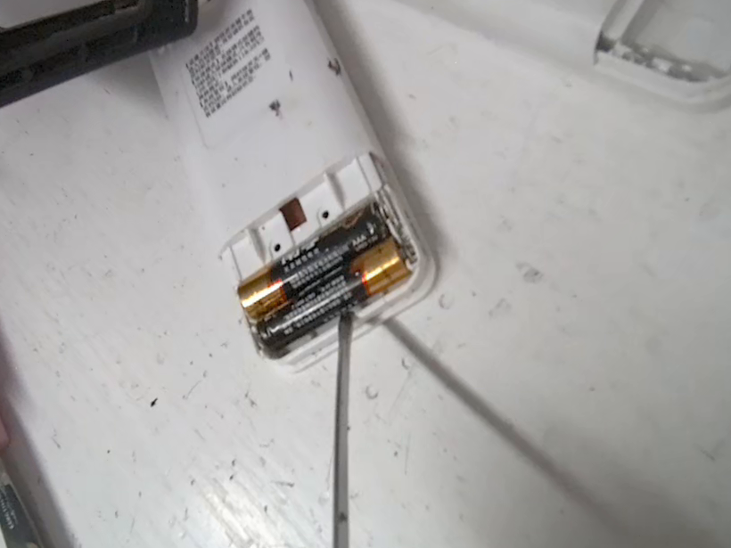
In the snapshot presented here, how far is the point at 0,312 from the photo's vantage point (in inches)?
8.62

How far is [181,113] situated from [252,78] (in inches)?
1.04

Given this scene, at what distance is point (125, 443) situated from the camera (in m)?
0.181

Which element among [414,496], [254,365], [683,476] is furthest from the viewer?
[254,365]

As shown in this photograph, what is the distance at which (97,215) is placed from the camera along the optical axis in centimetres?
20.8

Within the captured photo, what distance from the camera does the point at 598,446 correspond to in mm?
129

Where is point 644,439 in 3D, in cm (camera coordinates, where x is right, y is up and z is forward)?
(5.8, -3.3, 12.6)

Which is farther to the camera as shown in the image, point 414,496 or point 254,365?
point 254,365

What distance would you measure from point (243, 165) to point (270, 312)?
0.128 ft

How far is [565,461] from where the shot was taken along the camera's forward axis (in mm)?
131

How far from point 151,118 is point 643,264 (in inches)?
6.32

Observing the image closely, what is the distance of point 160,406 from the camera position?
17.9 cm

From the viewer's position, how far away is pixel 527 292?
14.3cm

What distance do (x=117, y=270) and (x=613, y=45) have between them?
157mm

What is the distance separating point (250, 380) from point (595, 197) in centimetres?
10.0

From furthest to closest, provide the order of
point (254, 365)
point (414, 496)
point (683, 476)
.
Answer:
point (254, 365)
point (414, 496)
point (683, 476)

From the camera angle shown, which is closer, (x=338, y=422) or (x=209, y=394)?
(x=338, y=422)

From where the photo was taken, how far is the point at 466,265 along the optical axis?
0.150 m

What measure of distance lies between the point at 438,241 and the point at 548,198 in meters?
0.028

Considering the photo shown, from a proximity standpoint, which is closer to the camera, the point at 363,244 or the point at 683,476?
the point at 683,476

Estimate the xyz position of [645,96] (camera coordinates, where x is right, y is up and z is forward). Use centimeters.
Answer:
(6.3, 3.7, 14.2)

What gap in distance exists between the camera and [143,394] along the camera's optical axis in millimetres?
182

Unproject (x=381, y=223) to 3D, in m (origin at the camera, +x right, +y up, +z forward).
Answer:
(0.004, 0.011, 0.147)
